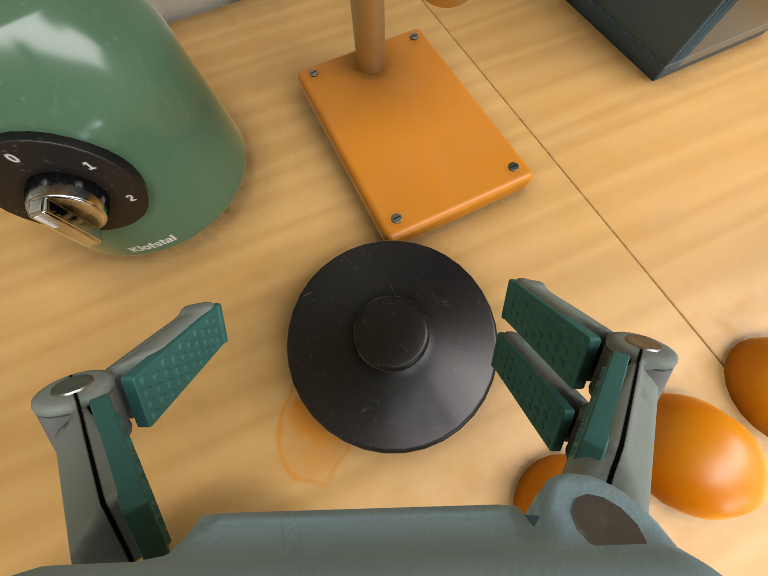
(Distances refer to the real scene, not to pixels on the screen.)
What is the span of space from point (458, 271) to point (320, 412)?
13.6 cm

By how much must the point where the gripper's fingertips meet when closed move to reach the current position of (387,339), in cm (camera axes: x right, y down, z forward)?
(1.0, 1.8, 5.7)

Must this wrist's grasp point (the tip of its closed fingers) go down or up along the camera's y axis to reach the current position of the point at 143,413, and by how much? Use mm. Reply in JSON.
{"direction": "down", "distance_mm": 20}

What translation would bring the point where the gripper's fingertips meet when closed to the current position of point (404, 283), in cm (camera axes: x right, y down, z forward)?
(2.3, -1.9, 8.2)

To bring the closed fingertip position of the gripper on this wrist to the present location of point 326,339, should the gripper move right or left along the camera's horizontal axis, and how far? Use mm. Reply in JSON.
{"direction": "left", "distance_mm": 32}

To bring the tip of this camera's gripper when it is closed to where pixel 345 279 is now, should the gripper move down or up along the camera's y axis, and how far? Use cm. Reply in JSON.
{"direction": "up", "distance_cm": 2.2}

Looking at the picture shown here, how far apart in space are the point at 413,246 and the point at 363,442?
0.14m

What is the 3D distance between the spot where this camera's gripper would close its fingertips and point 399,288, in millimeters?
84

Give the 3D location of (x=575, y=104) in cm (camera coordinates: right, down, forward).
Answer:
(19.2, -18.4, 29.2)

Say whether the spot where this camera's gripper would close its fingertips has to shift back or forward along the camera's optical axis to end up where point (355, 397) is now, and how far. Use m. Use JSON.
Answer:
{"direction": "forward", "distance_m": 0.060}

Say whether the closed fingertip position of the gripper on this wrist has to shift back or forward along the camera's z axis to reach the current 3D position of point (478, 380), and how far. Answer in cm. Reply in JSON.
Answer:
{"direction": "forward", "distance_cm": 6.2}

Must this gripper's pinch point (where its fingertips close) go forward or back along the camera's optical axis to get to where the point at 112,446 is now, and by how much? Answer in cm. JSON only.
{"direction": "back", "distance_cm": 7.0}

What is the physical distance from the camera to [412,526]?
37mm

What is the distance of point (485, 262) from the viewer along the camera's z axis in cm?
24.3

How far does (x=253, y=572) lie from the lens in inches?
1.17

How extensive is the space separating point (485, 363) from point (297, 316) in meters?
0.13

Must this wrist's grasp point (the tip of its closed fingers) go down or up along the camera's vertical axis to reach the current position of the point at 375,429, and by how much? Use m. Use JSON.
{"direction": "down", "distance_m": 0.074}

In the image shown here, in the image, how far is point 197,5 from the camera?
1.125ft

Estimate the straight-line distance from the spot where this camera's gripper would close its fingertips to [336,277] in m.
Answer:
0.09

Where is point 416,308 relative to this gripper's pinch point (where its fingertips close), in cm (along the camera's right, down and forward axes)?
(2.9, -0.2, 6.4)
